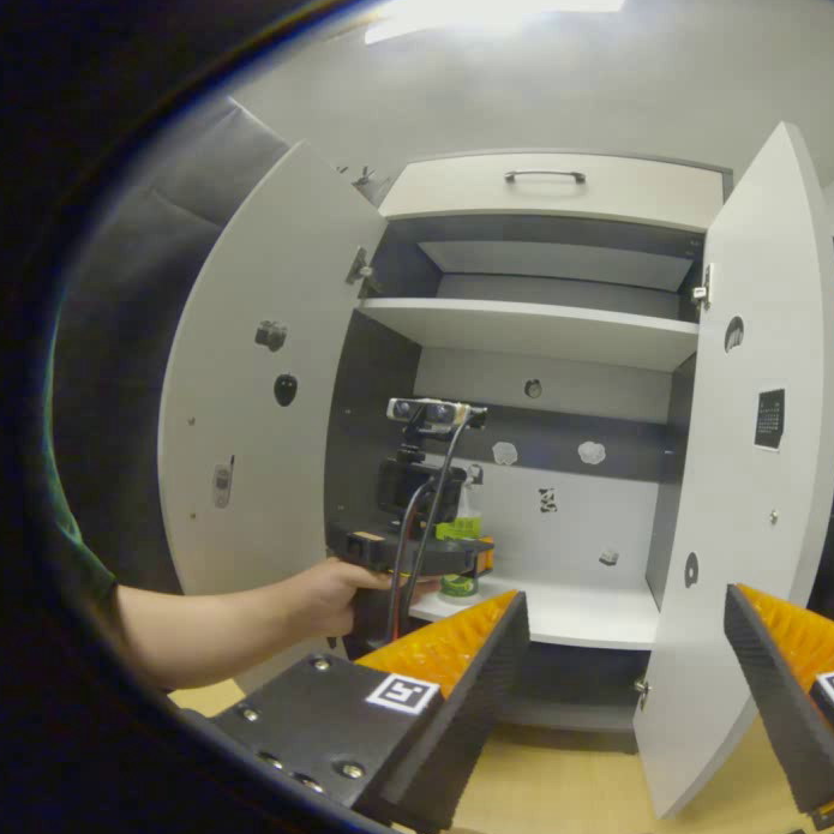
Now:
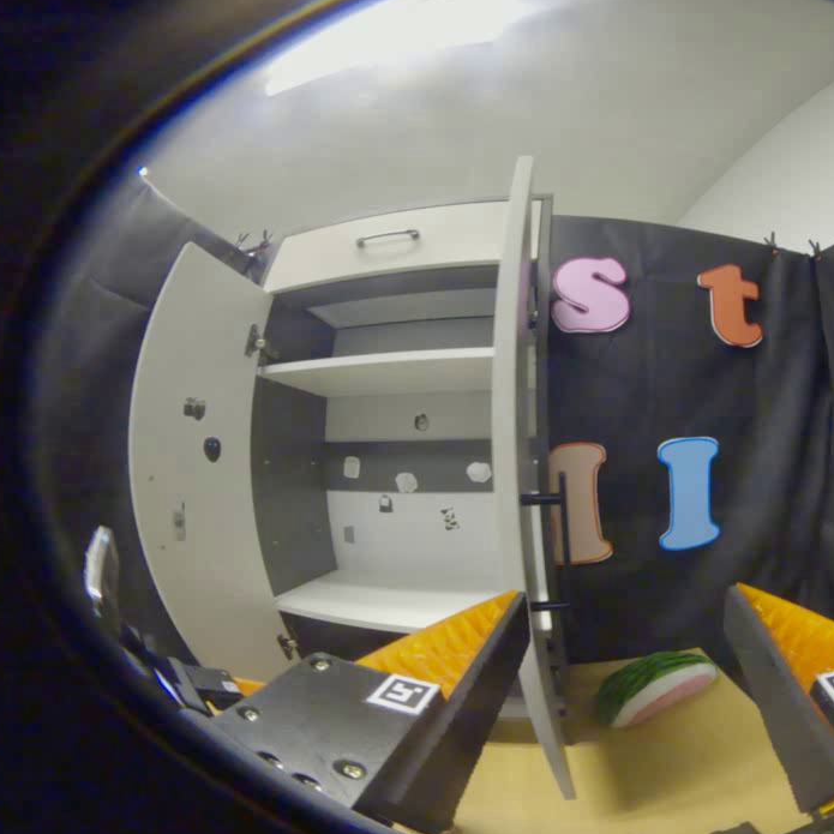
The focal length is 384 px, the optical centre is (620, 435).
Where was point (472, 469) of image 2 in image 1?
[584, 449]
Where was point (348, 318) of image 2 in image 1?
[461, 262]
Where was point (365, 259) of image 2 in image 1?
[514, 195]
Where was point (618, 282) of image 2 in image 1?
hidden
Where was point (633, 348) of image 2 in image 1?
hidden
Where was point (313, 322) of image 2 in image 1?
[422, 259]
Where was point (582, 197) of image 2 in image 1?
hidden
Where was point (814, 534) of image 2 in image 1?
out of view
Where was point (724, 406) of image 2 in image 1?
out of view
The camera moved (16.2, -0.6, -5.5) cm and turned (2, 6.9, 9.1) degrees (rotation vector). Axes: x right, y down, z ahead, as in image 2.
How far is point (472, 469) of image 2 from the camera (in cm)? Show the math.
Same point in image 1: (584, 449)
Lens distortion: too large to triangulate
Estimated depth ≈ 75.8 cm
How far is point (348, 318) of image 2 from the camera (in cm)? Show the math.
Same point in image 1: (461, 262)
Lens distortion: too large to triangulate
Estimated depth ≈ 62.9 cm
